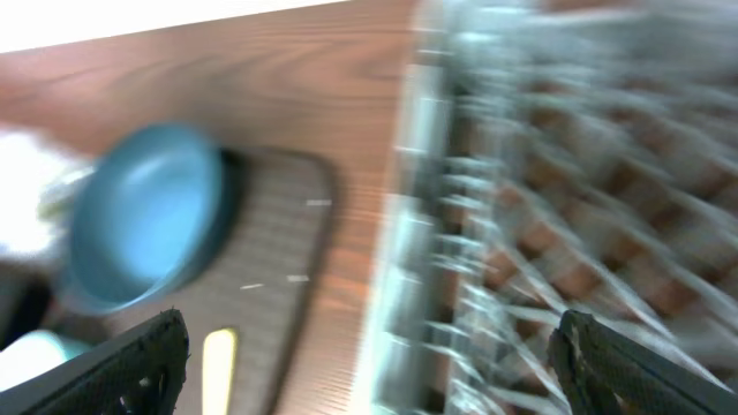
Prompt: Find the left/right offset of the dark-blue bowl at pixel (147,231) relative to the tips of the gripper. [centimeters] Answer in a sentence.
Response: The TCP must translate sideways to align with the dark-blue bowl, by 25.1 centimeters to the left.

Prompt: Measured only along the gripper's pointing direction, how far away from the fingertips is the dark-blue bowl (centimeters)? Answer in a sentence.
Response: The axial distance from the jaws to the dark-blue bowl is 30.0 centimeters.

Prompt: I need the distance between the fingertips and the dishwasher rack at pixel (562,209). [centimeters] Answer in a sentence.
Response: Distance from the claw tips to the dishwasher rack is estimated at 23.6 centimeters.

